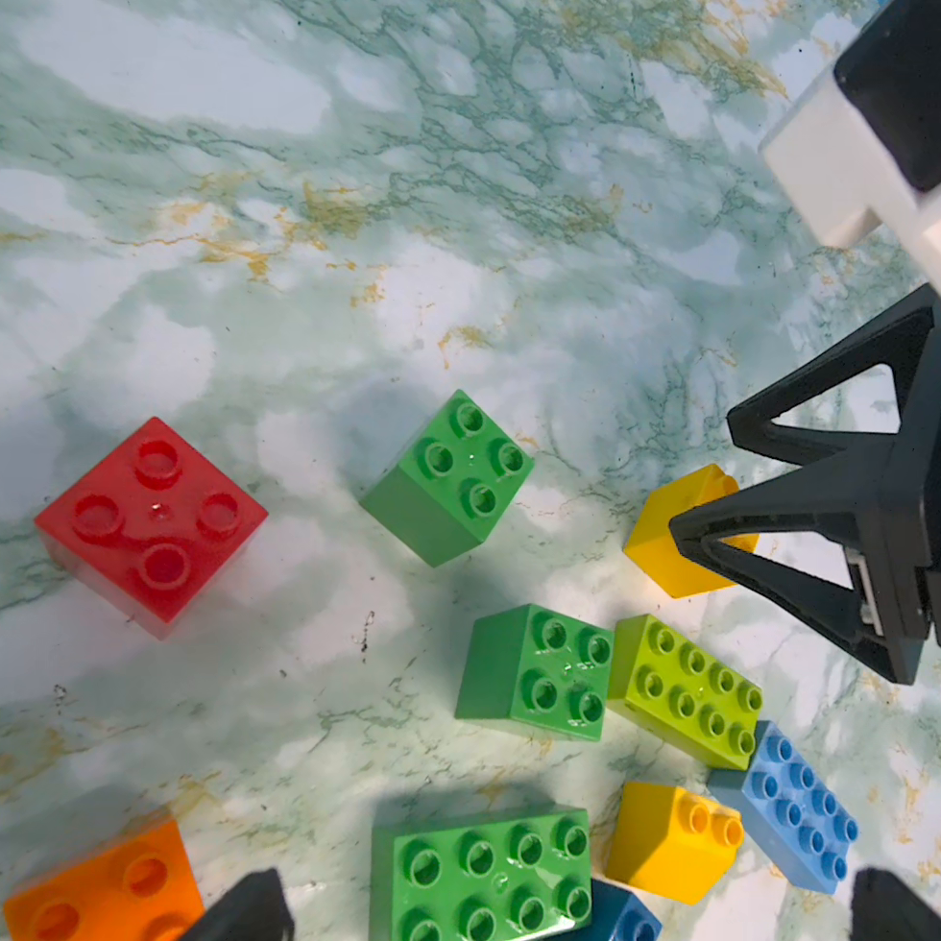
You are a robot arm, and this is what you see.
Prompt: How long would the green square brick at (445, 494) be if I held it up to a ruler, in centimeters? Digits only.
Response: 4.5

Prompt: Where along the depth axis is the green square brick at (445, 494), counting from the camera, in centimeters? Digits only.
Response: 18.1

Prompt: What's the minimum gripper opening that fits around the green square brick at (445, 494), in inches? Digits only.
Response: 1.2

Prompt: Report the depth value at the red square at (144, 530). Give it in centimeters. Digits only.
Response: 14.0

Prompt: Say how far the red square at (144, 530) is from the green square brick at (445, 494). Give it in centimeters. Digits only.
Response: 7.2

